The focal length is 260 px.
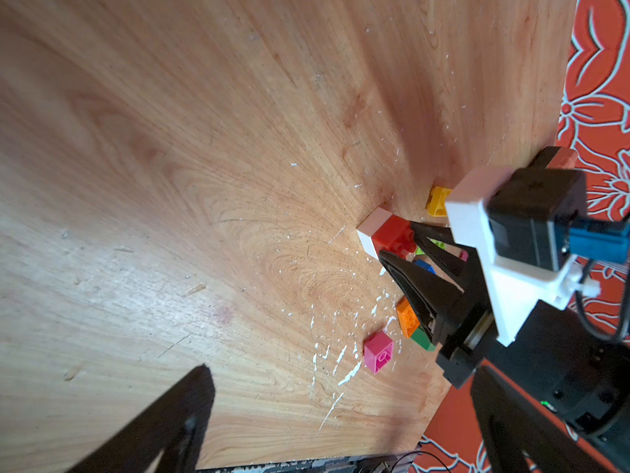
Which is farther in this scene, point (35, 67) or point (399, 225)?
point (399, 225)

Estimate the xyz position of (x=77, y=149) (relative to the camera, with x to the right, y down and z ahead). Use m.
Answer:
(-0.099, -0.034, 0.121)

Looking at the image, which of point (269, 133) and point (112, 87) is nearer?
point (112, 87)

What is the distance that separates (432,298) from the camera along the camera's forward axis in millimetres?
193

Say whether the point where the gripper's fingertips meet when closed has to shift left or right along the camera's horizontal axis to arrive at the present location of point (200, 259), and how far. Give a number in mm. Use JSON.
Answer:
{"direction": "left", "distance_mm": 78}

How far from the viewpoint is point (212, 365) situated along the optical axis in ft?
0.669

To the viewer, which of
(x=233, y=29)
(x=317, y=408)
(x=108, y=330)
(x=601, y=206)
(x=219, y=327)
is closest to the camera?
(x=233, y=29)

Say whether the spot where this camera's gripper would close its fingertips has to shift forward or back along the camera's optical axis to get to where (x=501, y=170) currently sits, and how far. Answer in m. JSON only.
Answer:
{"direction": "forward", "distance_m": 0.023}

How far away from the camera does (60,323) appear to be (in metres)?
0.142

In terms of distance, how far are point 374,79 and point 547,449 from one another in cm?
20.7

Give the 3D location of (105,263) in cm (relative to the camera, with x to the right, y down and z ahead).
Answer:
(-10.2, 1.2, 14.3)

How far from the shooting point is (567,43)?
380mm

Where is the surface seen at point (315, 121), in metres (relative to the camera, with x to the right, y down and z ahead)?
(0.002, -0.073, 0.178)

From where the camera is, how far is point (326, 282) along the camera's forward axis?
0.799 ft

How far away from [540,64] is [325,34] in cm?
39.4

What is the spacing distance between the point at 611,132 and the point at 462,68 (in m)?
0.503

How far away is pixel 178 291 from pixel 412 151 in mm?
221

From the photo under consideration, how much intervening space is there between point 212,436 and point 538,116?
60.3 centimetres

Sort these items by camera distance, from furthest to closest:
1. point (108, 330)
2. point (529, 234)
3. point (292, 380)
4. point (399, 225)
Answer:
point (292, 380) > point (399, 225) > point (108, 330) > point (529, 234)

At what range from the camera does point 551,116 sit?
44.8cm

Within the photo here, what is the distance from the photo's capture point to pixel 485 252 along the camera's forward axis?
0.391 feet

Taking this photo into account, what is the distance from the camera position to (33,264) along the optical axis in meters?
0.128

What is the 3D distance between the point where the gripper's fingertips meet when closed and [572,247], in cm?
10.8

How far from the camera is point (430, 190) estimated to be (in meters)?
0.293

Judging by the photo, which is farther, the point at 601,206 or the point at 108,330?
the point at 601,206

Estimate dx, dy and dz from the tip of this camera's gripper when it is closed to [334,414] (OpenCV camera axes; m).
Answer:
(0.017, 0.165, 0.248)

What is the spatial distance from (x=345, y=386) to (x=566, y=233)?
0.996ft
